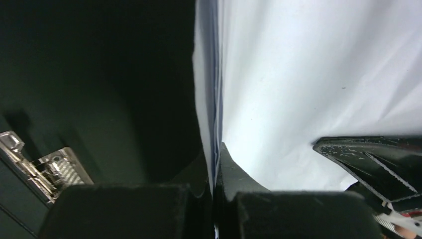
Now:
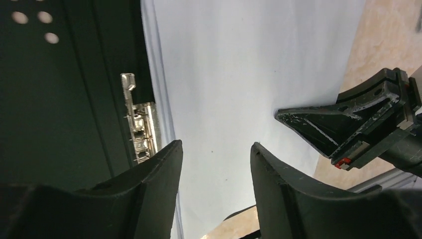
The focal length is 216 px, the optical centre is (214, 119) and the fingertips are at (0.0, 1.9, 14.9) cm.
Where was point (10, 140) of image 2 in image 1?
out of view
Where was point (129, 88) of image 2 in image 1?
[16, 149]
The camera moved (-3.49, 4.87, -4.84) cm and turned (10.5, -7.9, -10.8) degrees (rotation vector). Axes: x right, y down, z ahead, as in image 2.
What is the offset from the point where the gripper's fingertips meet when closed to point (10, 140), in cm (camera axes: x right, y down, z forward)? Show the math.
Match in image 1: out of view, so can't triangulate
Depth ~ 17.8 cm
Right of the camera ~ -17.1 cm
Down from the camera ~ 1.7 cm
Offset = (right, down, depth) - fingertips = (-17.1, 1.7, 17.8) - (0.0, 1.9, 14.9) = (-17.1, -0.2, 2.9) cm
If I closed now, would that point be between the fingertips? no
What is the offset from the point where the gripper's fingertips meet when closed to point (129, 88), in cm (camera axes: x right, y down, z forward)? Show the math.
Match in image 1: (16, 149)
Lens distortion: small
Corrected for the turn = (16, 149) rotated by (-10.5, 7.9, 10.8) degrees = (55, 152)
Shift in x = 55 - 129 = -74 px
Pixels from centre = 55 - 214 = -159 px
Depth = (focal length * move right - pixels from centre * move ahead) / shift = (216 * (-3.49) - (-159) * (-4.84)) / (-74) = (-753.84 - 769.56) / (-74) = -1523.4 / (-74) = 20.6 cm
Right of the camera = (x - centre x) * depth / focal length = (129 - 214) * 20.6 / 216 = -8.1 cm
Down from the camera = (y - centre y) * depth / focal length = (88 - 119) * 20.6 / 216 = -3.0 cm
Offset = (right, down, depth) - fingertips = (-8.1, -3.0, 20.6) - (0.0, 1.9, 14.9) = (-8.1, -4.9, 5.7) cm
If I closed now, would that point be between the fingertips? no
